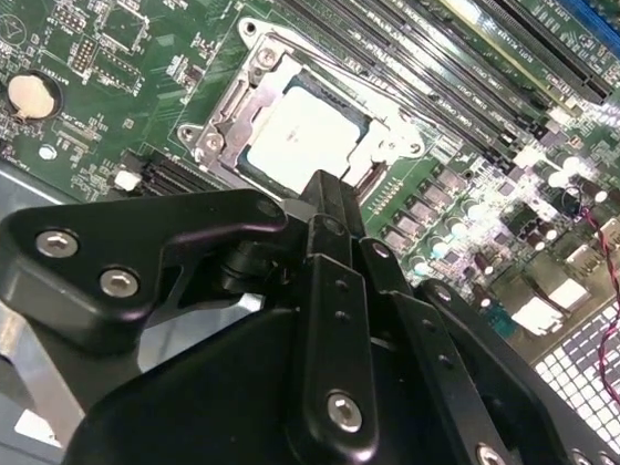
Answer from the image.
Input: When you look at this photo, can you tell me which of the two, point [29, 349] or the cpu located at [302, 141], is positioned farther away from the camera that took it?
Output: cpu located at [302, 141]
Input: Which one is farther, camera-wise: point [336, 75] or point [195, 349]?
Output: point [336, 75]
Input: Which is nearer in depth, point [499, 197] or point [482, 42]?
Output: point [482, 42]
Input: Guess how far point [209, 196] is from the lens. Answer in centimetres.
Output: 10.5
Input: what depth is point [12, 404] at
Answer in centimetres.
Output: 13.4
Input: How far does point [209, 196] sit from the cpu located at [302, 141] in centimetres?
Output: 10.6
